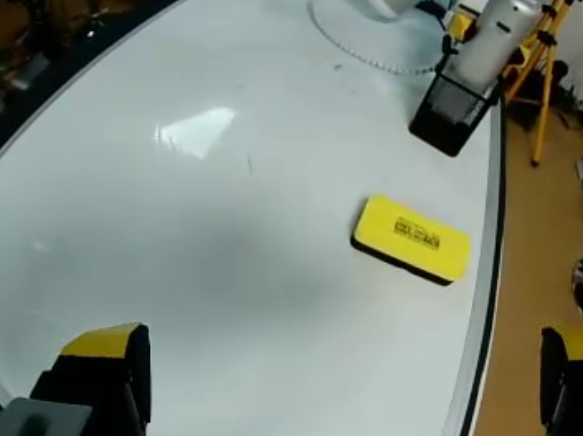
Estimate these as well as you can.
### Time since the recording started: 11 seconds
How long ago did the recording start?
The recording started 11 seconds ago.

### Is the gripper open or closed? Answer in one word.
Open

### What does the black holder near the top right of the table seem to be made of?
Black mesh, probably metal

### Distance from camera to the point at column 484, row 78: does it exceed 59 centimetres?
No

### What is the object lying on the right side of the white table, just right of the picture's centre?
It is a yellow whiteboard eraser with a dark underside.

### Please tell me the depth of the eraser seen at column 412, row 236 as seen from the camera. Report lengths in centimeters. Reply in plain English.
It's 30.6 centimetres away.

